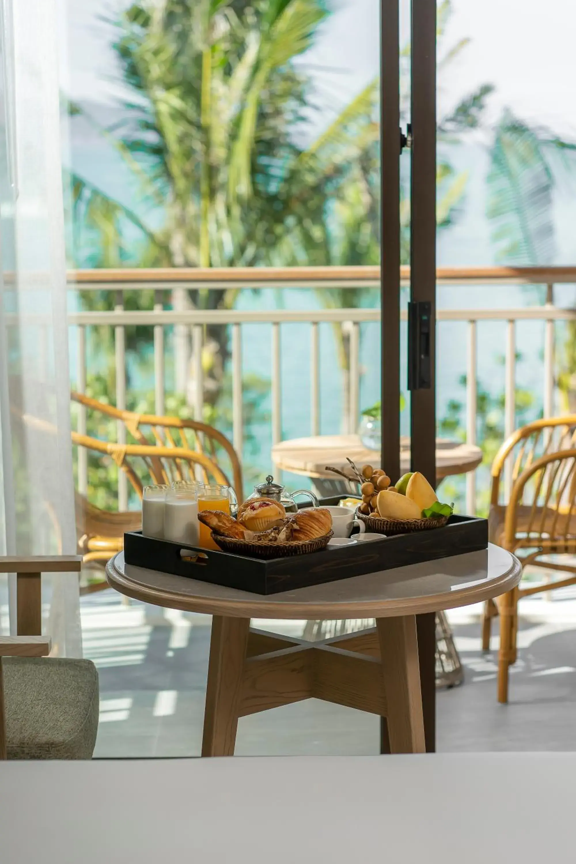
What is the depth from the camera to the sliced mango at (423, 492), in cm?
309.7
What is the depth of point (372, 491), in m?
3.159
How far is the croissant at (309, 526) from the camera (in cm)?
291.6
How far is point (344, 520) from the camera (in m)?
3.048
